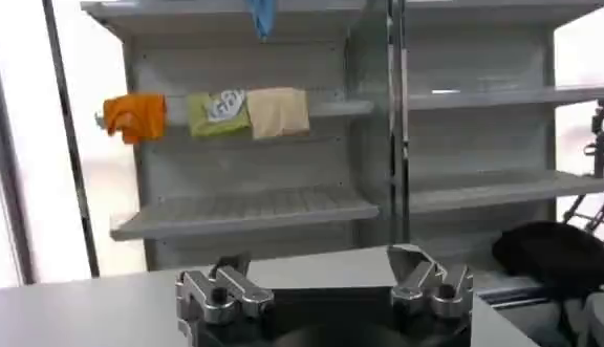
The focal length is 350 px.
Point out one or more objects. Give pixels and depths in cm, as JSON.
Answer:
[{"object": "shelving", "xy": [326, 109], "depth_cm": 118.1}]

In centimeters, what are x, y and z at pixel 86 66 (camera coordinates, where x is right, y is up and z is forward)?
(-99.0, 49.0, 163.3)

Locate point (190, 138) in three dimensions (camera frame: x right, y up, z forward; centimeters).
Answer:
(-47.4, 14.6, 149.9)

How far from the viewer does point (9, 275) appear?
1.768 m

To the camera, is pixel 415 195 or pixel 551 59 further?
pixel 551 59

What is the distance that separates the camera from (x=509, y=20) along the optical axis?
1.465 meters

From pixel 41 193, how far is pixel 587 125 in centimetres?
271.1

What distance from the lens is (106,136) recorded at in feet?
5.462

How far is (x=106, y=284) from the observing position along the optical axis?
60.1 centimetres

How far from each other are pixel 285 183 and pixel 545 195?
41.35 inches

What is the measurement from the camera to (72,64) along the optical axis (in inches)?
64.29

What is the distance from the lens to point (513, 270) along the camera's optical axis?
1378 mm

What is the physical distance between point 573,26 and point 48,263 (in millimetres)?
2861

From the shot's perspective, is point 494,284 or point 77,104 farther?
point 77,104

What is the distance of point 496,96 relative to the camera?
126.3 cm

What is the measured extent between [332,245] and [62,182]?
52.67 inches

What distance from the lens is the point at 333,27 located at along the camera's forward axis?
1389mm

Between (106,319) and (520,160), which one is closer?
(106,319)
